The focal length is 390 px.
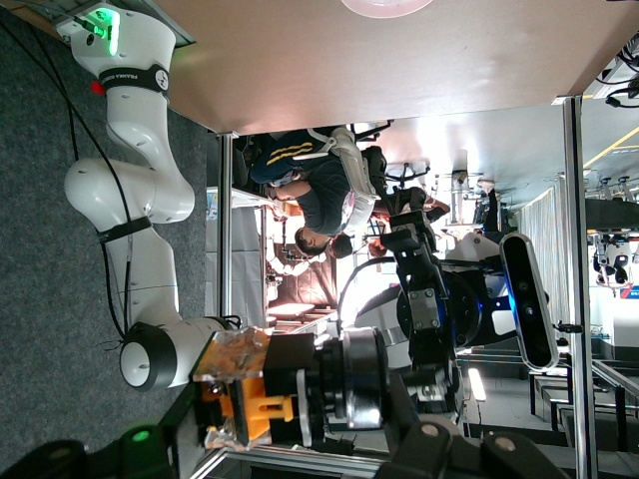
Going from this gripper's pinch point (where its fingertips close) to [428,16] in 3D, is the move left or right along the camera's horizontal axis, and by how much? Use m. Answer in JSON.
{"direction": "right", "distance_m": 0.225}

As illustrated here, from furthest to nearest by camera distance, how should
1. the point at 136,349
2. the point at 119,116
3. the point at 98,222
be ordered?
1. the point at 119,116
2. the point at 98,222
3. the point at 136,349

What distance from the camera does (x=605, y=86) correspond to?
1.10 metres

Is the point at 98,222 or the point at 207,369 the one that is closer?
the point at 207,369

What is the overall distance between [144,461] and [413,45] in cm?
96.9

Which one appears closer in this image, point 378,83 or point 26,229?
point 26,229

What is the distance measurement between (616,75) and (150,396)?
1.61 meters

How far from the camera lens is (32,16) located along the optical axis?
75.2cm

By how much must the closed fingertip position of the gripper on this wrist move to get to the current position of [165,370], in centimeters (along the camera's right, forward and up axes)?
(-21.1, 37.6, -11.6)

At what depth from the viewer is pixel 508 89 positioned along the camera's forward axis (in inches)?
44.14

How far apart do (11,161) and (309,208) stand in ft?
6.12

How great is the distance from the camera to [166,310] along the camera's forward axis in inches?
24.59

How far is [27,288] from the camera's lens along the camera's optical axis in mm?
806

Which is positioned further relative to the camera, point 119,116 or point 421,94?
point 421,94

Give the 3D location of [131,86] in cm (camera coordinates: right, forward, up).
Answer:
(-36.2, 72.6, 29.8)

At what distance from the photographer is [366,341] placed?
14.2 cm

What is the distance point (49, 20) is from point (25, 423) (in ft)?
2.70

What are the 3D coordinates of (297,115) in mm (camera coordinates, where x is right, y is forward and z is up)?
(-87, 1297, 431)

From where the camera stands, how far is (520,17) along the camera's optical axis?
790 millimetres

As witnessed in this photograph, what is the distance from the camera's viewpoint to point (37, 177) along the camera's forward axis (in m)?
0.83

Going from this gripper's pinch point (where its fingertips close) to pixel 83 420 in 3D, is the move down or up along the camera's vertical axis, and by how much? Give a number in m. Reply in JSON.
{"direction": "down", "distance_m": 0.367}

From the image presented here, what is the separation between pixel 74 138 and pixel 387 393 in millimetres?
1029

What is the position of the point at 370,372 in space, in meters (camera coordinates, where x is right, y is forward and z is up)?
(0.016, 0.132, -0.044)

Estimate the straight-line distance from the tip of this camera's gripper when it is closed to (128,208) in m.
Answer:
0.59

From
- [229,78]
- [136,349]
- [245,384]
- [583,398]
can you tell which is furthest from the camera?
[583,398]

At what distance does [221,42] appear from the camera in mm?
853

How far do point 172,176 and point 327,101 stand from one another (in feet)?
1.94
